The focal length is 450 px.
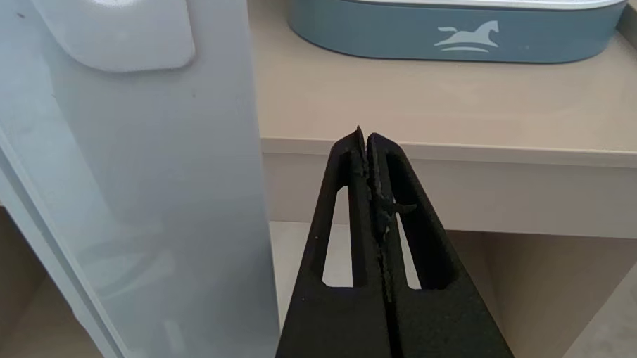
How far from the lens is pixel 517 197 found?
1.202 feet

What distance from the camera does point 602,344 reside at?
1.109 m

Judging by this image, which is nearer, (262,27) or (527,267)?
(262,27)

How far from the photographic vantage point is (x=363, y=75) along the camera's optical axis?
15.60 inches

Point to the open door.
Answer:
[108,151]

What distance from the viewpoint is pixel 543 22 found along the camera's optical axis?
0.384 m

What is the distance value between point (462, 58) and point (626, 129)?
0.143 meters

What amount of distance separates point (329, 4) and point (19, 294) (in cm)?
70.5

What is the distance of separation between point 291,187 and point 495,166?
15.8 centimetres

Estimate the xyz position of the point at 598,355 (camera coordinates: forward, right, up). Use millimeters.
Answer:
(1093, 680, -428)

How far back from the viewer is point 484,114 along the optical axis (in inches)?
13.99

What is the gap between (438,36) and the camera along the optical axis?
0.397m

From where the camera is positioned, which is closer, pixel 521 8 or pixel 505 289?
pixel 521 8

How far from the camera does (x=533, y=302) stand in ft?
2.123

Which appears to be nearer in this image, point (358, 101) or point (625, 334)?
point (358, 101)

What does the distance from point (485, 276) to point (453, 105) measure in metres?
0.538

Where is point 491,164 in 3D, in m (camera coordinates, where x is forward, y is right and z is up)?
(0.341, 0.130, 0.011)

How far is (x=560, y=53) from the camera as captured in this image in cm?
40.5
